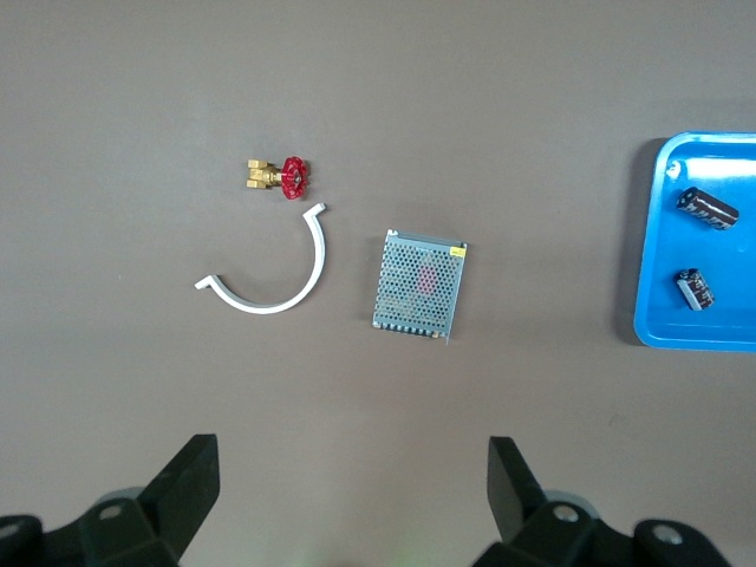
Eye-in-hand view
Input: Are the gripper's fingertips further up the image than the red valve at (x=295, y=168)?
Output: no
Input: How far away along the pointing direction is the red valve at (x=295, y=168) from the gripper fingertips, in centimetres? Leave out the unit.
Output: 40.4
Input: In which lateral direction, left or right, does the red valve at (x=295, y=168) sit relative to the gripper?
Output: left
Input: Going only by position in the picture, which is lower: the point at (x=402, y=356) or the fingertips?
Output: the fingertips
